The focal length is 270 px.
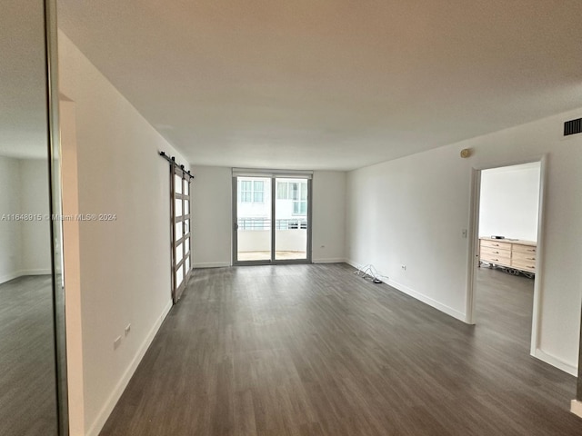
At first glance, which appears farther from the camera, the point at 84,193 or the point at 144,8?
the point at 84,193

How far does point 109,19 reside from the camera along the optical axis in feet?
4.19

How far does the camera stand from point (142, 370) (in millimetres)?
2459

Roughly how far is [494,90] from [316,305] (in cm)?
335

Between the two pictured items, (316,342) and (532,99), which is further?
(316,342)

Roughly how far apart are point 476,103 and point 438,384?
245cm

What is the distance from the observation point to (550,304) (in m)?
2.68

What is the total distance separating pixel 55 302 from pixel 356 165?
5.86 m

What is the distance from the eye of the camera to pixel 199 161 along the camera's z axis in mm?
5660

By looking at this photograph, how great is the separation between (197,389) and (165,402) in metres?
0.25

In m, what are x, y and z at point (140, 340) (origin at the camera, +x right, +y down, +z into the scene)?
(-1.49, 1.21, 2.64)

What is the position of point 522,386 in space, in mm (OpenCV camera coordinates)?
(2004, 1460, 2309)

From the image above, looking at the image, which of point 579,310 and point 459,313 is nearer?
point 579,310

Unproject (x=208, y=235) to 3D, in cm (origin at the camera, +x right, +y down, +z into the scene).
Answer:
(-201, 43, 650)

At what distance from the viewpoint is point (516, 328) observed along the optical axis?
3.44m

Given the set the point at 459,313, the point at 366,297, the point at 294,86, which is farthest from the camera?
the point at 366,297

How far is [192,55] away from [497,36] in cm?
167

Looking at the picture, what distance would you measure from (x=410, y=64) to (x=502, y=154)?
232 cm

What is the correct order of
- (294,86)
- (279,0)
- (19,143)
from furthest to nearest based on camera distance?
(294,86) → (279,0) → (19,143)

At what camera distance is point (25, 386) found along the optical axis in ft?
3.21

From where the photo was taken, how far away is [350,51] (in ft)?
5.01

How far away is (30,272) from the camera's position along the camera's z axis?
104 centimetres

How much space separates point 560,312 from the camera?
2.59m
